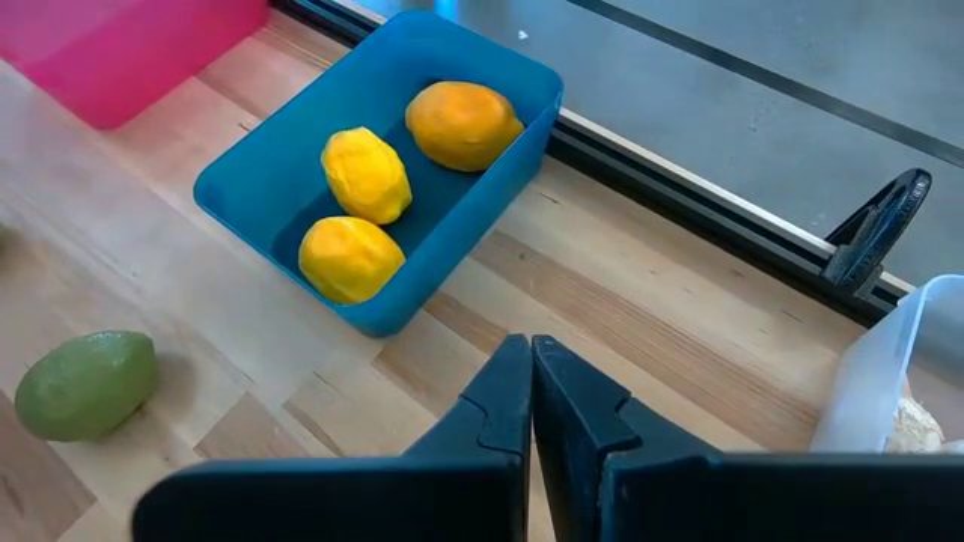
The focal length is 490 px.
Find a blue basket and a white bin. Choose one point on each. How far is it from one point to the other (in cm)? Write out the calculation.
Blue basket: at (262, 190), depth ~ 28.6 cm
White bin: at (925, 354), depth ~ 26.1 cm
Offset across the image ~ 38.1 cm
Depth offset = 28.6 - 26.1 = 2.5 cm
Distance = sqrt(offset across the image**2 + depth offset**2) = sqrt(38.1**2 + 2.5**2) = 38.2 cm
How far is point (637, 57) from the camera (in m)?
1.652
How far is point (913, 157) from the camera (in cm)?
142.6
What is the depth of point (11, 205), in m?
0.329
